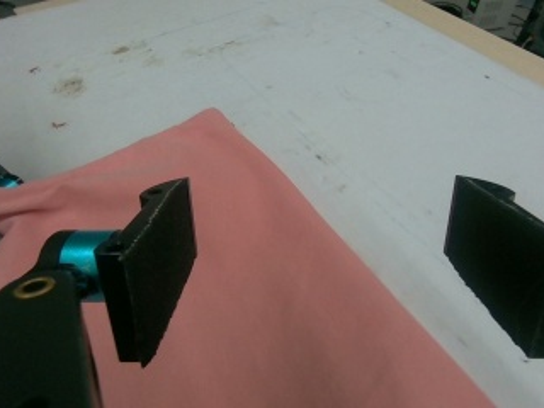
Compute the depth of the surface at (58, 252) in camera coordinates.

0.08 metres

Camera-wise, the surface at (89, 79) or the surface at (262, 362), which is closer?

the surface at (262, 362)

From this vantage point, how far off is the surface at (359, 283)?

0.20 metres

Looking from the camera, how much further away is the surface at (16, 67) than the surface at (420, 323)?

0.17 metres

What distance is the surface at (529, 206) from the camera at?

0.23 metres

